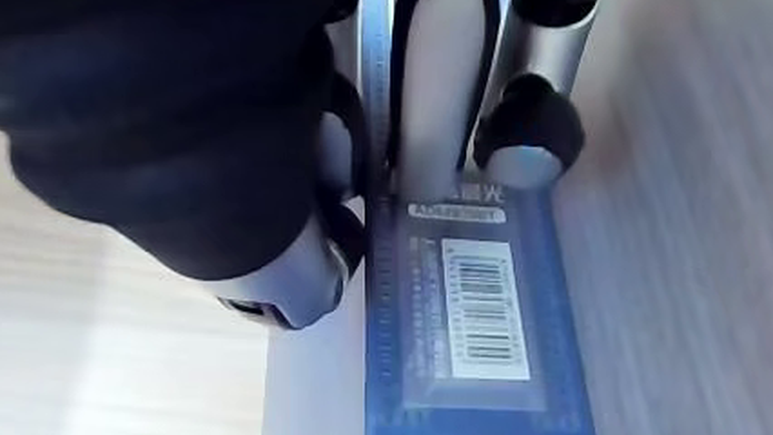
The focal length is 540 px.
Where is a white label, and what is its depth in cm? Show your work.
Location: (485, 332)
Edges: (479, 242), (491, 378)
Apparent size = √((491 − 479)² + (378 − 242)²) = 137 px
Real size ≈ 2.9 cm
Depth = focal length × real size ÷ apparent size = 540 × 2.9 ÷ 137 = 11.4 cm
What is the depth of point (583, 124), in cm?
11.6
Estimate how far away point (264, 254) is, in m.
0.082
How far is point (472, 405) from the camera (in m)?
0.108
